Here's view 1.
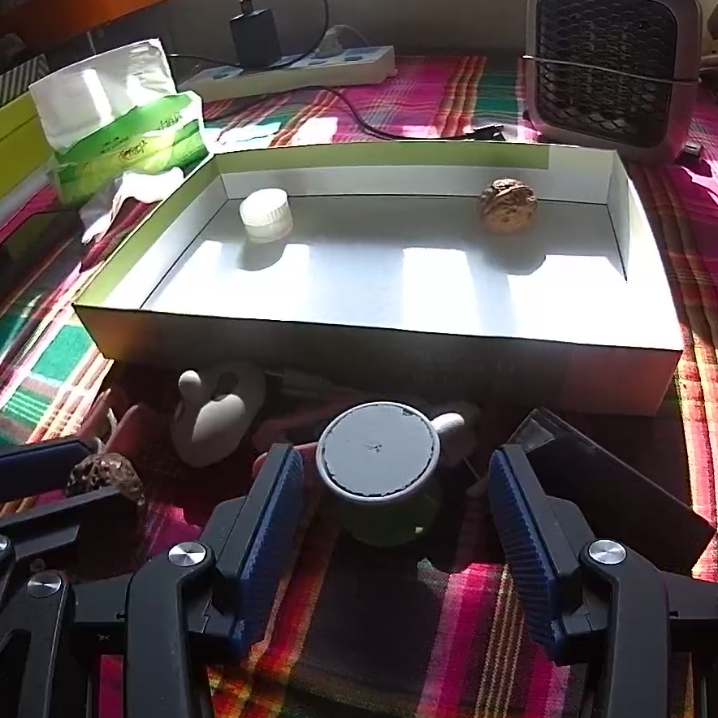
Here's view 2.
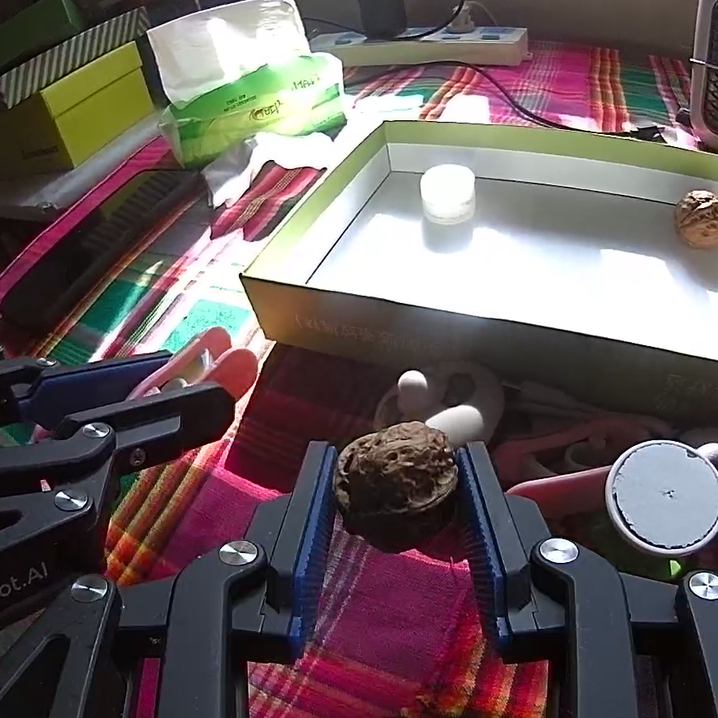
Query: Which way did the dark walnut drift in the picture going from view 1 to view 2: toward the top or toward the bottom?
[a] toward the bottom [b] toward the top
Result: a
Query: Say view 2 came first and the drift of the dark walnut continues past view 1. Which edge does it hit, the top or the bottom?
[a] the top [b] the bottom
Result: a
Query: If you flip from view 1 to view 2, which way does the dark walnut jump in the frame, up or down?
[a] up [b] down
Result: b
